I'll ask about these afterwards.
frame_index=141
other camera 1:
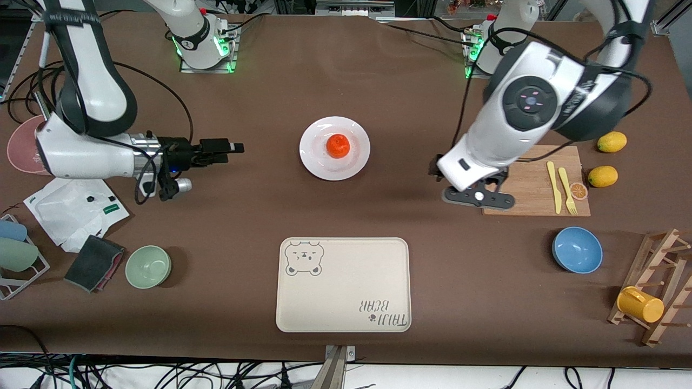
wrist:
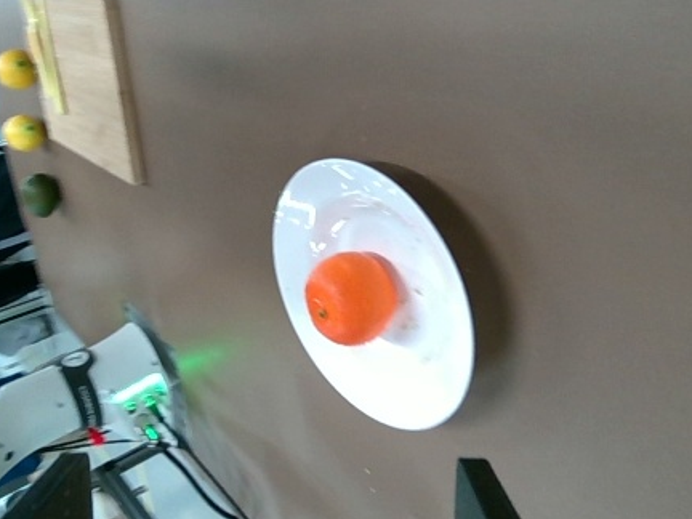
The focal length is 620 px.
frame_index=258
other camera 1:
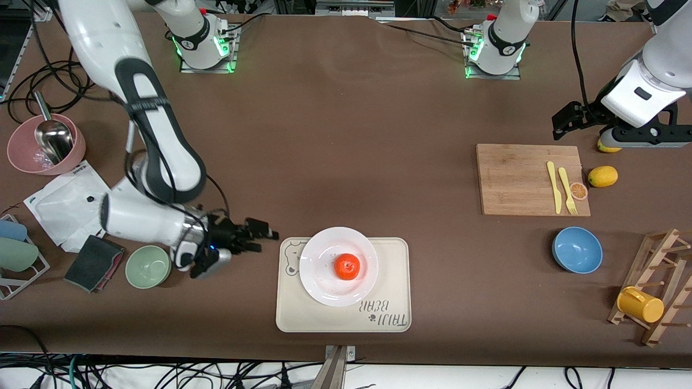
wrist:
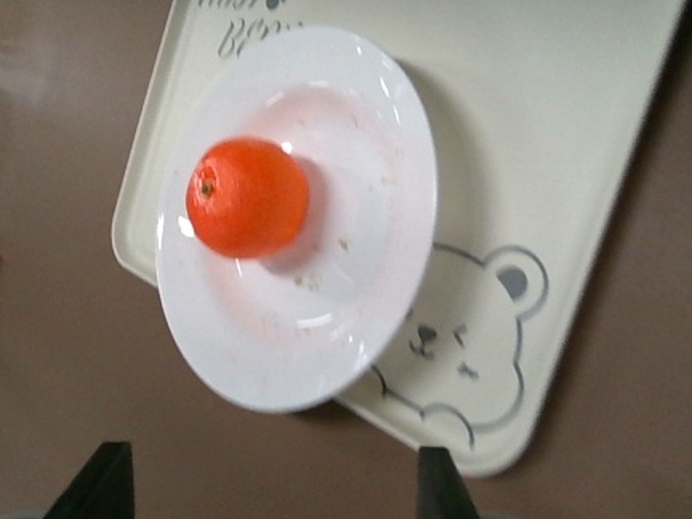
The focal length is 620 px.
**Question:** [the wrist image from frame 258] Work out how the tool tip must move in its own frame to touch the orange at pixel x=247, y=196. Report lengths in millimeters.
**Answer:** Left by 28 mm, then up by 66 mm, then forward by 194 mm.

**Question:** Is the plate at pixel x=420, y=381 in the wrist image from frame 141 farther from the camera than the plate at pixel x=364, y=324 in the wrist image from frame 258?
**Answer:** Yes.

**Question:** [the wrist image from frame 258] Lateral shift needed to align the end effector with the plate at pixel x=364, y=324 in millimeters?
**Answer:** Right by 37 mm.

